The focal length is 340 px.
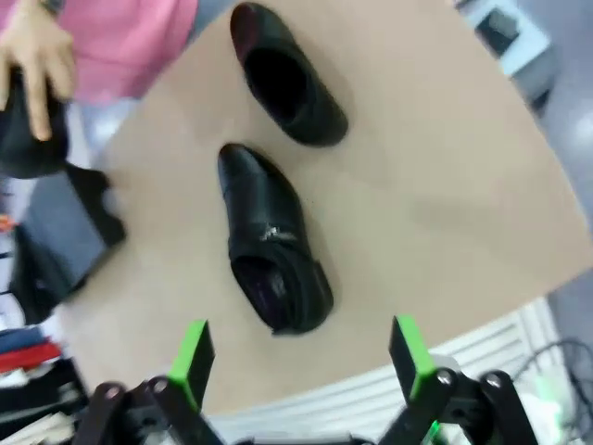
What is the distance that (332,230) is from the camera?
0.432 m

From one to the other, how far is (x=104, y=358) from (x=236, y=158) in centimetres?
65.9

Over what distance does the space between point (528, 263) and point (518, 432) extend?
0.332m

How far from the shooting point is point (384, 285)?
407mm

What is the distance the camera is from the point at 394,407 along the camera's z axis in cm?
54.8

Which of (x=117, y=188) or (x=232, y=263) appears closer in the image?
(x=232, y=263)

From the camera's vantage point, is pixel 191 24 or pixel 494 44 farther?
pixel 494 44

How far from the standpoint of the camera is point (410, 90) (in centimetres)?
36.7

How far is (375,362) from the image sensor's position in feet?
1.381

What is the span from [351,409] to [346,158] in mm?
475

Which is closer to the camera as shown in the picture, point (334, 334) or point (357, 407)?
point (334, 334)

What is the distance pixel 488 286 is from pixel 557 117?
40.46 inches

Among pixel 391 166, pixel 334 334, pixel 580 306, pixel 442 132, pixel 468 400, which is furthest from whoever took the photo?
pixel 580 306

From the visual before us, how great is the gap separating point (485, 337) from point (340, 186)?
1.136 feet

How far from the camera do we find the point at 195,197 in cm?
53.0

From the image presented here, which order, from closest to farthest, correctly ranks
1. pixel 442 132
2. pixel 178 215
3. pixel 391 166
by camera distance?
1. pixel 442 132
2. pixel 391 166
3. pixel 178 215

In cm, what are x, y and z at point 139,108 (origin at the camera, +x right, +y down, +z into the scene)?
(-30.2, -23.4, 58.0)

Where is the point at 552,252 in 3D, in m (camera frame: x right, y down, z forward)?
(0.300, 0.027, 0.310)

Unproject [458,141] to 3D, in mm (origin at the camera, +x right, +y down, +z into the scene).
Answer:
(189, -102, 350)

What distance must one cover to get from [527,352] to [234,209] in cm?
51.2

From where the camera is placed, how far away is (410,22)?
35.2cm

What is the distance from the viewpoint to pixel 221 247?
0.514 m

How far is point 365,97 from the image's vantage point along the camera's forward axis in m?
0.393
